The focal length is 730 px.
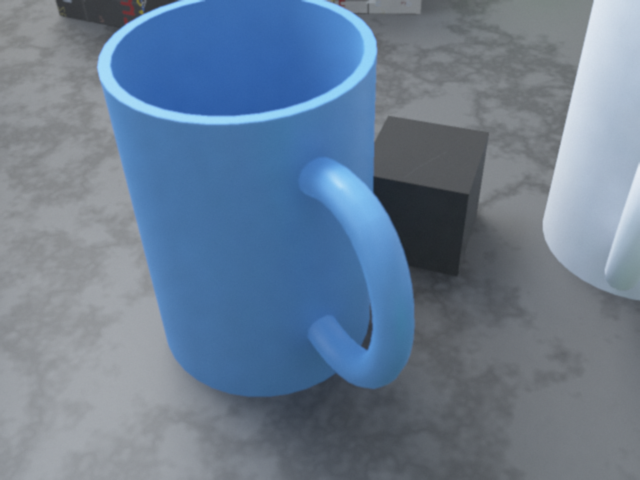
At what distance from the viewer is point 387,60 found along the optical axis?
383 mm

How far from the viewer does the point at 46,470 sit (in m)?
0.209

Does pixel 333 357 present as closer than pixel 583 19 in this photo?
Yes

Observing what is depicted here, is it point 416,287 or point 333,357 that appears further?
point 416,287

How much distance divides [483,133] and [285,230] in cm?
11.1

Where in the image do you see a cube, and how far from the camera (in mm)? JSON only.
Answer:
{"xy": [430, 188], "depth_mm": 241}

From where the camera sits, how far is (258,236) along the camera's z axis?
0.596 ft

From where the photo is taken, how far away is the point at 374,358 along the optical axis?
0.177m

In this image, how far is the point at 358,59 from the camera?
197mm

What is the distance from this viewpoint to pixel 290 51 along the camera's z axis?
219 mm

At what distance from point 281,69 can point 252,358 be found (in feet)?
0.289

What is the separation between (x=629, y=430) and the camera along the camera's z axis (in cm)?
21.3

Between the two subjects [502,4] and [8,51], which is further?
[502,4]

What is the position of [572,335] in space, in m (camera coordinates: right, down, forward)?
(0.083, 0.032, 0.241)

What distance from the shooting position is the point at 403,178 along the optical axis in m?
0.244

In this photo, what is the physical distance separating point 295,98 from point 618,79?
0.096 meters

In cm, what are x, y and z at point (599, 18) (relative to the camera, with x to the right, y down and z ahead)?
(8.3, -6.6, 21.6)

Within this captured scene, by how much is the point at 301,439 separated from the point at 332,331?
0.113 ft
